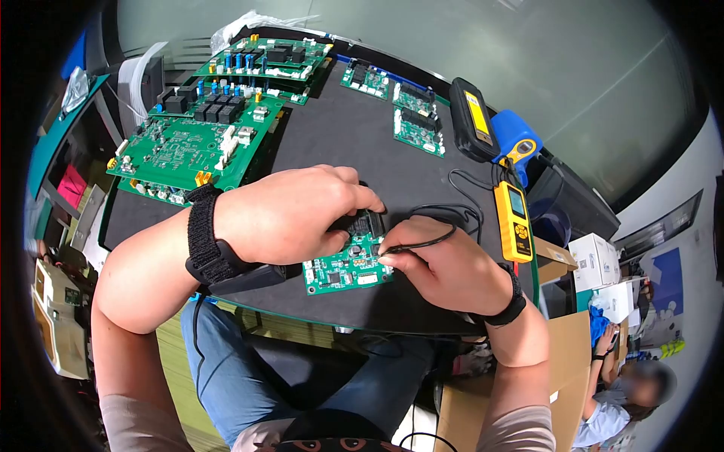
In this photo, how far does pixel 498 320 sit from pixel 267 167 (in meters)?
0.304

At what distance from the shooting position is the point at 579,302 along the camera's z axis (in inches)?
23.99

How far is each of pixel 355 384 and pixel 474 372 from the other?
421mm

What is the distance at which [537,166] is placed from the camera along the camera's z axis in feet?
3.536

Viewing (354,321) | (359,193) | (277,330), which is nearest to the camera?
(359,193)

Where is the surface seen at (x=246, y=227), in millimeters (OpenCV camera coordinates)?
(-78, -1, 121)

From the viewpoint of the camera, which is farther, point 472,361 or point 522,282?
point 472,361

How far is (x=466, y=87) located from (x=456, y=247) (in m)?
0.457

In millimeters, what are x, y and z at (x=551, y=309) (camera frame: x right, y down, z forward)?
(835, 386, 837)

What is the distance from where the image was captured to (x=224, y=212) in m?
0.118

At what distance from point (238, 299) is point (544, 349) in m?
0.385

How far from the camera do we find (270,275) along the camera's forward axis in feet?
0.539

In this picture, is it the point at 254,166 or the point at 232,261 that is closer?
the point at 232,261

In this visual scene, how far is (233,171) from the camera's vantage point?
184 millimetres

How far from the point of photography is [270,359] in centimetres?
49.4

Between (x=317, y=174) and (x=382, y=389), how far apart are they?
541 mm

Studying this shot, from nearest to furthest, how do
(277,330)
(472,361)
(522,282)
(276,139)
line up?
(276,139) < (522,282) < (472,361) < (277,330)

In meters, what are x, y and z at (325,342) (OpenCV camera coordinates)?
(-0.242, 0.518, 0.946)

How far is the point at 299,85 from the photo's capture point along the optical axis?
0.294 meters

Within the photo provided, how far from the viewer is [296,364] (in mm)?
519

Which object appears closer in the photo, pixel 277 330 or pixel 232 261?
pixel 232 261

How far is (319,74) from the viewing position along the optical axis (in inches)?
13.16

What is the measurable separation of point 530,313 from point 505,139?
13.61 inches
